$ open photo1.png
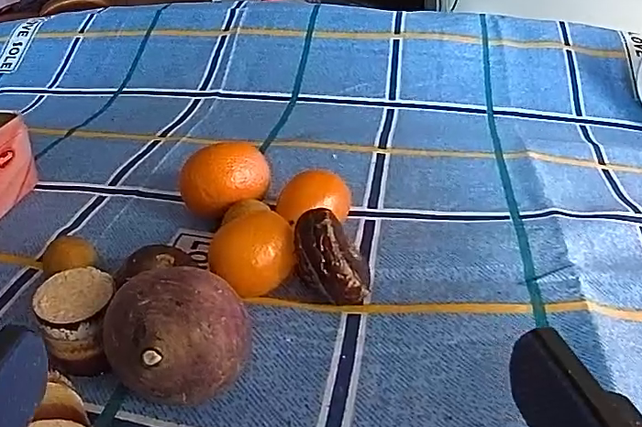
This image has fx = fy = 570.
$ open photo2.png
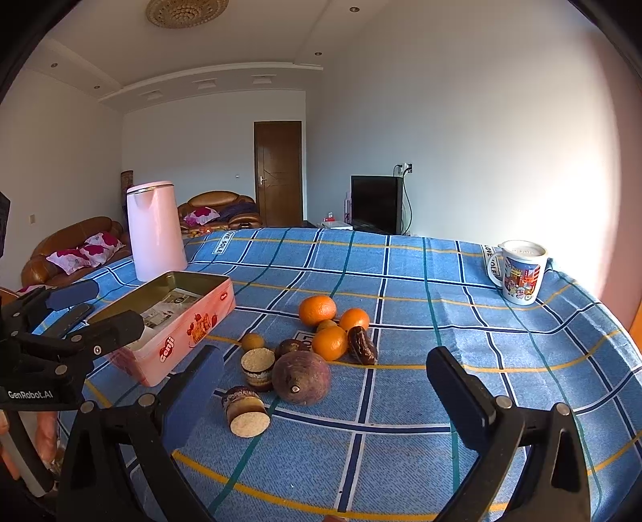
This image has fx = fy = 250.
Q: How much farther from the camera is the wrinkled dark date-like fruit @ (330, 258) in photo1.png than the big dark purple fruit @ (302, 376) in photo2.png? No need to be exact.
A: 0.04 m
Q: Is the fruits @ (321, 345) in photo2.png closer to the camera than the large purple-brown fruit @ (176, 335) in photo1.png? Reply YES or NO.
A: NO
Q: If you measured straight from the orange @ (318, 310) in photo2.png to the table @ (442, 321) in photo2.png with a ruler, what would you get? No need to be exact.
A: 0.17 m
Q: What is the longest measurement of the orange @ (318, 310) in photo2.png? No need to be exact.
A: 0.05 m
